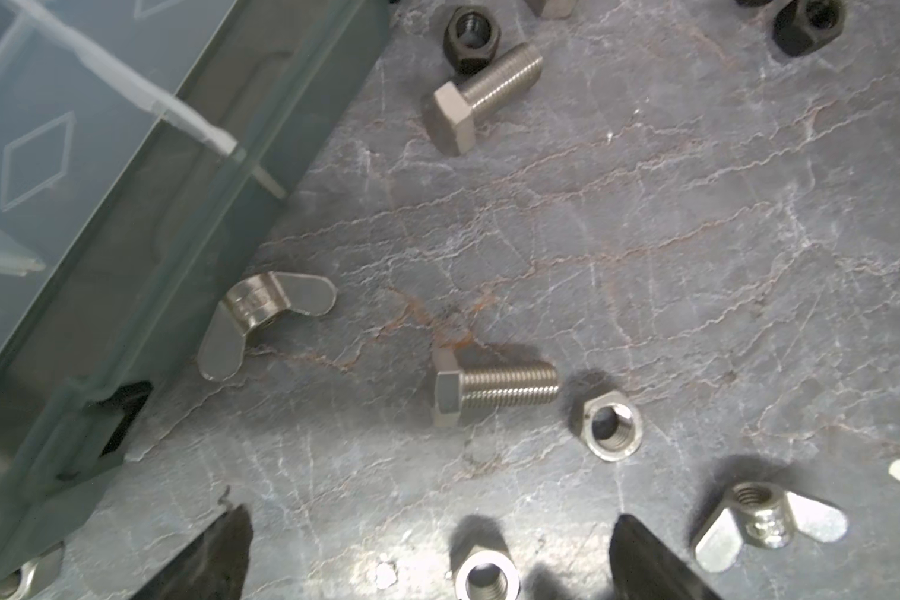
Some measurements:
1. Looking from the gripper camera, is the shiny silver hex-head bolt at column 493, row 387 or the silver wing nut at column 256, row 296 the one closer to the fingertips?
shiny silver hex-head bolt
2. Picture-wise, is the silver wing nut at column 256, row 296 up or down from the silver hex nut at column 612, row 425?
up
3. Moving left or right — which one takes the gripper away from the silver hex nut at column 612, row 425?
left
